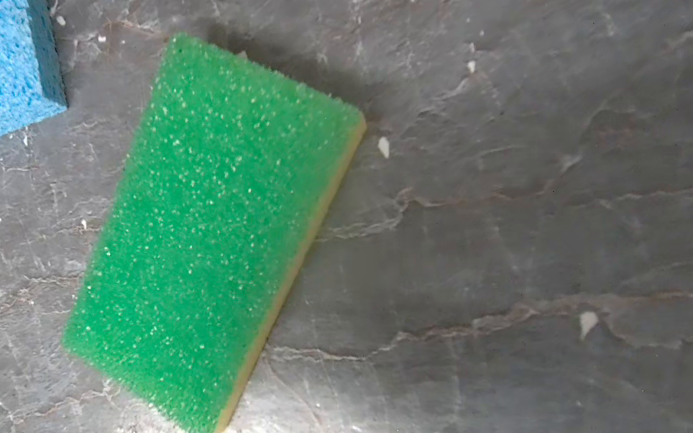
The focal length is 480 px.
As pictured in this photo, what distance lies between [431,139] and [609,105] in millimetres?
48

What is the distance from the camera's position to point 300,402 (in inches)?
6.66

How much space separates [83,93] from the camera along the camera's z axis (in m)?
0.185

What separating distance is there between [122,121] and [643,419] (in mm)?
198

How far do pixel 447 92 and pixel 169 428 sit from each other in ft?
0.493

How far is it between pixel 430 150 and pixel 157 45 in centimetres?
10.7

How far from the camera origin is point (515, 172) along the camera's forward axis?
16.8cm

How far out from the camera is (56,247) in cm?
18.2

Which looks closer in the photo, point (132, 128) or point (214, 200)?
point (214, 200)

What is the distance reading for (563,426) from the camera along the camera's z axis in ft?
0.532

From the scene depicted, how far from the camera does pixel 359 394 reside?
0.550ft

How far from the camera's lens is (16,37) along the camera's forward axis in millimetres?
171

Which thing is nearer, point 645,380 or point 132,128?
point 645,380

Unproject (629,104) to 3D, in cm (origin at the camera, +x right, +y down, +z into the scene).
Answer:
(7.7, -2.8, 16.7)

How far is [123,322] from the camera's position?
156 mm

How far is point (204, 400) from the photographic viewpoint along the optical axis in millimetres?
152

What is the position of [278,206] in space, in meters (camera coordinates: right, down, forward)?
(-0.022, -0.003, 0.154)

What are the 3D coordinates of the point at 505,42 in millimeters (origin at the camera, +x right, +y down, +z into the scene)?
(45, -48, 171)

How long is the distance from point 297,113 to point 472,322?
84mm

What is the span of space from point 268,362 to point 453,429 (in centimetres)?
6.6
